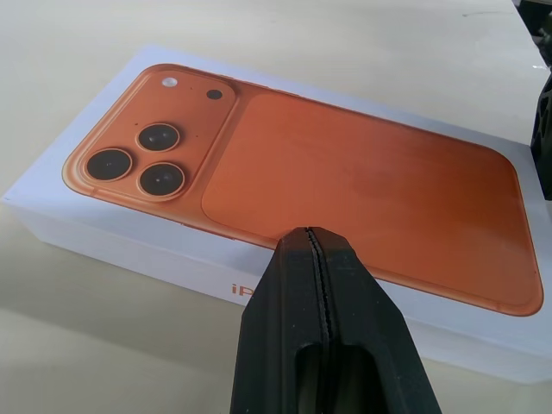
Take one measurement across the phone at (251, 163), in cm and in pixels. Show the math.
True size ≈ 15.6 cm
Edge pixels: (99, 121), (531, 240)
Apparent size = √((531 - 99)² + (240 - 121)²) = 448 px
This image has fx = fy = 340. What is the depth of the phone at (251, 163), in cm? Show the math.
Distance from the camera = focal length · true size / apparent size = 340 · 15.6 / 448 = 11.8 cm
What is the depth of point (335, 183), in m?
0.116
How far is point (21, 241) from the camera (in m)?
0.123
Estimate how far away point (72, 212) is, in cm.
10.2
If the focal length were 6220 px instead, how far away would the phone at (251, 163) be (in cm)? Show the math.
Distance from the camera = focal length · true size / apparent size = 6220 · 15.6 / 448 = 216.6 cm
